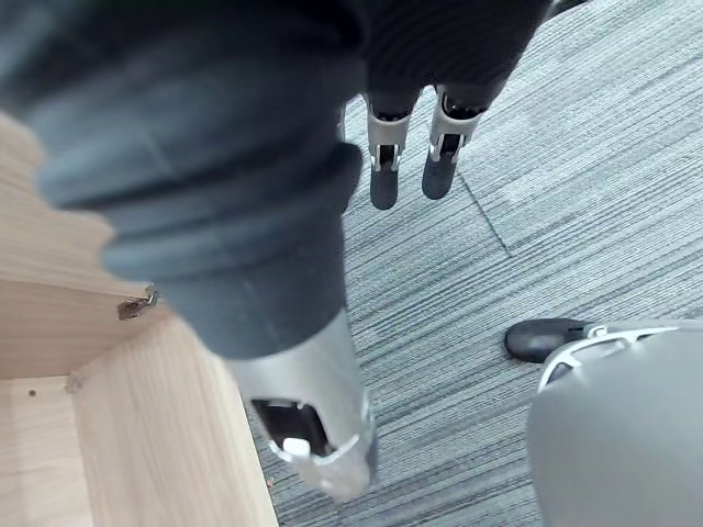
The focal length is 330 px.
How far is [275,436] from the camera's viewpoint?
7.9 centimetres

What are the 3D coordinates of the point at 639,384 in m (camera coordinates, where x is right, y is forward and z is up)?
(0.153, 0.170, -0.056)

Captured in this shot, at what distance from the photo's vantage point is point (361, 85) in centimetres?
6.1

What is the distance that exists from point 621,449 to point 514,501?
439mm

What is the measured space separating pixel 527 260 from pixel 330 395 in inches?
22.32

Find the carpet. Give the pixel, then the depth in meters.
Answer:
(571, 221), 0.530 meters

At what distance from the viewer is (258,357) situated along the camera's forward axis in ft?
0.19

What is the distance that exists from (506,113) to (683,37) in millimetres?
295

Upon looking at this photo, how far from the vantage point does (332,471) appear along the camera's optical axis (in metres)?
0.09

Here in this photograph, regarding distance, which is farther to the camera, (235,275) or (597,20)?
(597,20)

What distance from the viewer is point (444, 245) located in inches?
23.16

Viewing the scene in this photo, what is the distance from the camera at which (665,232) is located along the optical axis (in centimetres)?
48.8

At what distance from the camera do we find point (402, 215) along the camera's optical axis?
62.2 cm

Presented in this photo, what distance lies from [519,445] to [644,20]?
2.404 feet

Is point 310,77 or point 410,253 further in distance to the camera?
point 410,253

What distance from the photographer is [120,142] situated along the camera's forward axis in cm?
3.8

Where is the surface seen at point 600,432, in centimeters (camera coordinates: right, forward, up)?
(13.1, 16.8, -7.9)

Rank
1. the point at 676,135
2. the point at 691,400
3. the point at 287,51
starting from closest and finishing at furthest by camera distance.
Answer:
the point at 287,51 → the point at 691,400 → the point at 676,135
